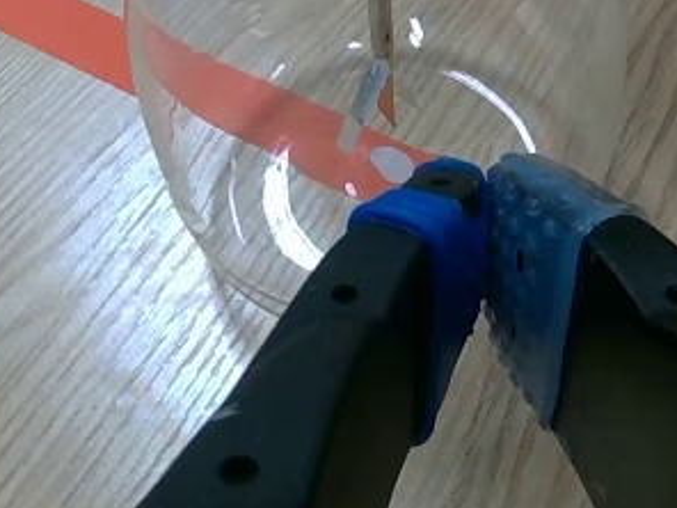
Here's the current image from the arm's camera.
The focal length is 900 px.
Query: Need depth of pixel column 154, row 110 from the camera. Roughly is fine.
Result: Around 6 inches.
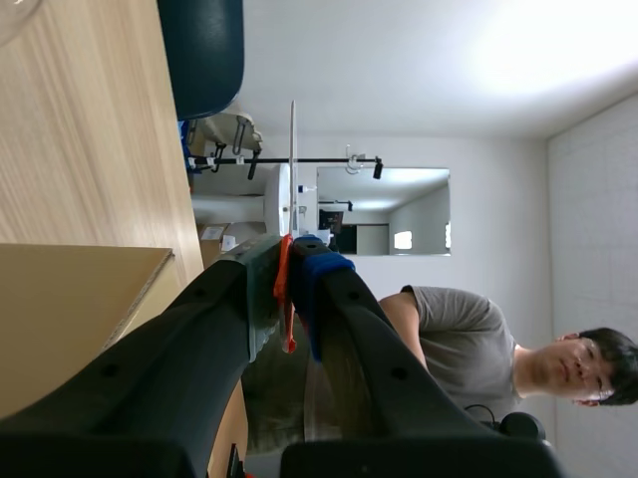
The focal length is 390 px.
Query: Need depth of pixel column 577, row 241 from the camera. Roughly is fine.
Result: Around 86 inches.
